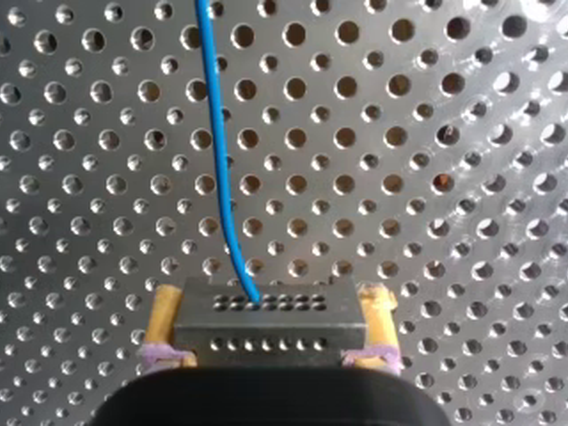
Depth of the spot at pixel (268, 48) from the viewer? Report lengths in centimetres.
21.0cm, roughly.
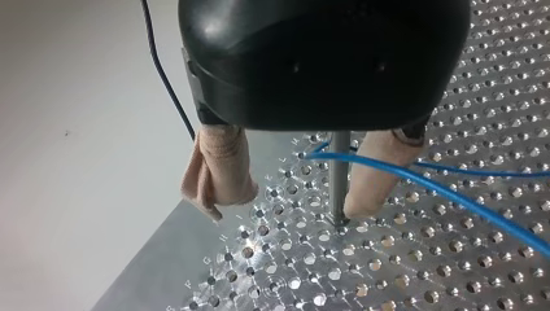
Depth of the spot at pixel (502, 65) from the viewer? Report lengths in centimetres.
34.4cm, roughly.
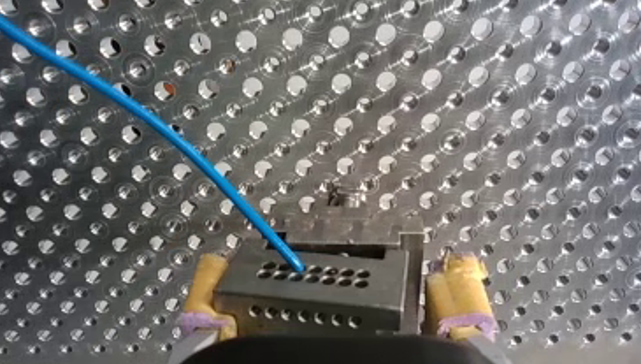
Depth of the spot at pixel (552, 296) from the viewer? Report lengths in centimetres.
28.1cm, roughly.
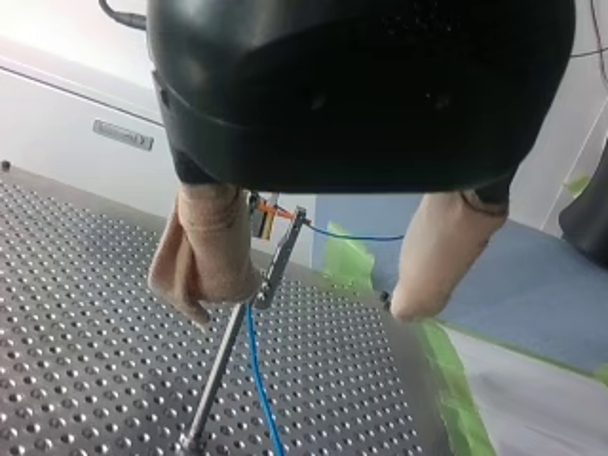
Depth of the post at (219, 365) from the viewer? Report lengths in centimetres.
34.8cm, roughly.
